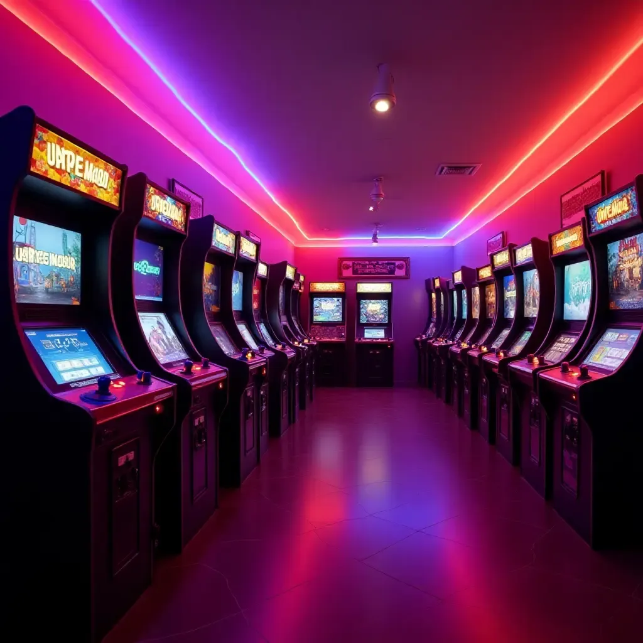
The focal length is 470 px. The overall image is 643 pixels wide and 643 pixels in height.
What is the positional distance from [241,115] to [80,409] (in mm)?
3219

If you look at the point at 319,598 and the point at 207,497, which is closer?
the point at 319,598

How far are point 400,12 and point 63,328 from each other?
2473 millimetres

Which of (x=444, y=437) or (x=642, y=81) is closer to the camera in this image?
(x=642, y=81)

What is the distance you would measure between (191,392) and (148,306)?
2.19 ft

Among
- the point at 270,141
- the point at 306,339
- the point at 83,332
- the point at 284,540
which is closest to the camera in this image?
the point at 83,332

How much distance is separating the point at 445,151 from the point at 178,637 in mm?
4687

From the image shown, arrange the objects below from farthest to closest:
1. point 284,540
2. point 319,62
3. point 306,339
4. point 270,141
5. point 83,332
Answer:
point 306,339, point 270,141, point 319,62, point 284,540, point 83,332

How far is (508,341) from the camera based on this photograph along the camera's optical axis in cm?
473

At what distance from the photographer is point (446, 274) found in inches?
401

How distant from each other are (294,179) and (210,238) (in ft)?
9.03

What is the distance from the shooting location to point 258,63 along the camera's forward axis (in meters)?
3.25

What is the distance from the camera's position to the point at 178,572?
237 centimetres

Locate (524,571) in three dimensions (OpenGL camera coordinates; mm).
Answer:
(1014, -1253, -2373)

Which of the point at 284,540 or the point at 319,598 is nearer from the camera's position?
the point at 319,598

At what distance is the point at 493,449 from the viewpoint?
476cm

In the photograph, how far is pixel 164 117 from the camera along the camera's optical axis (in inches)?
156

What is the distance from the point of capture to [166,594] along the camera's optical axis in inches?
85.7

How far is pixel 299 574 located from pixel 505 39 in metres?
3.34

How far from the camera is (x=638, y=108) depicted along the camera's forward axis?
350cm

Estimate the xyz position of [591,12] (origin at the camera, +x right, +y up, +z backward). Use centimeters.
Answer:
(153, 176, -270)

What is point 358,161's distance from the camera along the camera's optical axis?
5207mm

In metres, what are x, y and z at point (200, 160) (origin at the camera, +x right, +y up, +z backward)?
(-1.24, 1.65, -4.86)
